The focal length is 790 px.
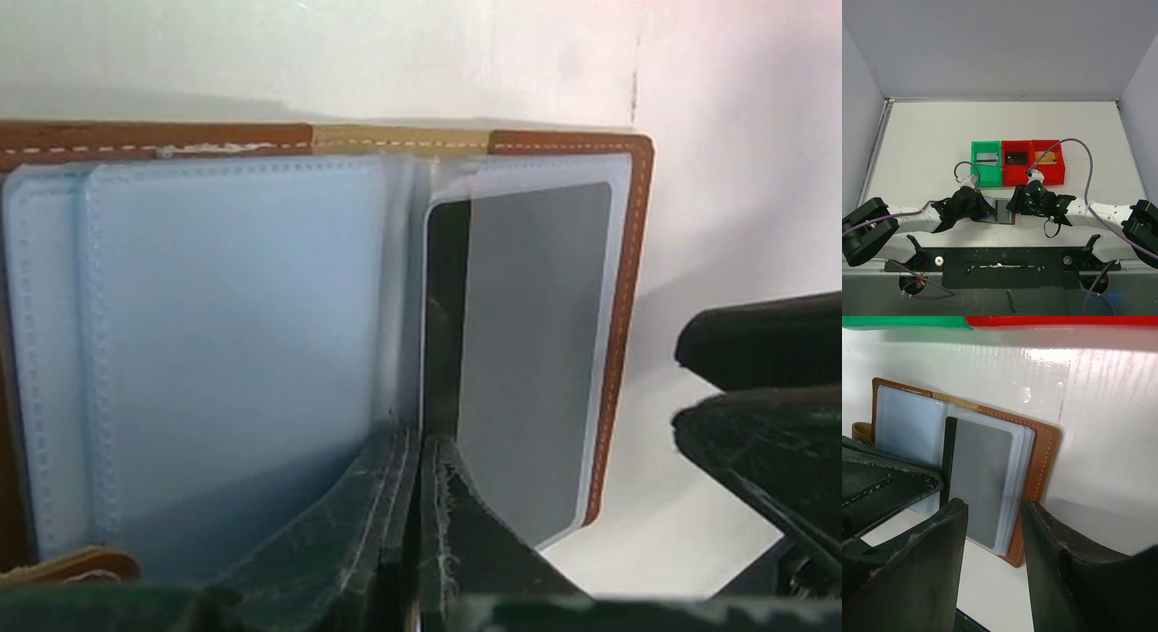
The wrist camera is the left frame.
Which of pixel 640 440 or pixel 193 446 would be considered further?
pixel 640 440

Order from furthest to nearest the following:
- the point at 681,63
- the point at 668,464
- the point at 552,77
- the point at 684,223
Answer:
the point at 668,464, the point at 684,223, the point at 681,63, the point at 552,77

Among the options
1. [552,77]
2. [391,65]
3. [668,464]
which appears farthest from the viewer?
[668,464]

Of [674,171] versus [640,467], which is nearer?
[674,171]

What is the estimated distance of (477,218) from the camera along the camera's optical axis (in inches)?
5.75

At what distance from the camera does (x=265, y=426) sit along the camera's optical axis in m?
0.120

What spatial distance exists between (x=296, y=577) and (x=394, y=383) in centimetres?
6.4

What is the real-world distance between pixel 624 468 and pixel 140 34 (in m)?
0.174

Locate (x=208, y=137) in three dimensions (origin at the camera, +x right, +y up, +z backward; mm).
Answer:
(-30, 25, -112)

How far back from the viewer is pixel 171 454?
0.356 ft

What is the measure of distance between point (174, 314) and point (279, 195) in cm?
2.3

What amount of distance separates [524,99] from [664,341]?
9.5 cm

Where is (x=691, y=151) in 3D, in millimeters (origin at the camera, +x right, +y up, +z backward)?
(71, 43, -206)

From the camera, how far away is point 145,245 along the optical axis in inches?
3.94

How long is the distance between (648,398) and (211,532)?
0.478ft

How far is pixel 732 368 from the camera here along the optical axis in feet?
0.622

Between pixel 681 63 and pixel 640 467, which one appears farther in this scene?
pixel 640 467

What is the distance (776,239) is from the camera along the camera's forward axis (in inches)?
10.09

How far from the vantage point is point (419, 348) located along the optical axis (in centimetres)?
14.3

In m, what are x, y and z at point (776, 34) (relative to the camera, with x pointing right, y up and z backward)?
(0.101, 0.080, -0.222)

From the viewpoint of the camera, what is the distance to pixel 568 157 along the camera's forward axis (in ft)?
0.540

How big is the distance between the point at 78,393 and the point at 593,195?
0.375 feet

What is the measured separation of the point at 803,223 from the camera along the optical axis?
0.268 m
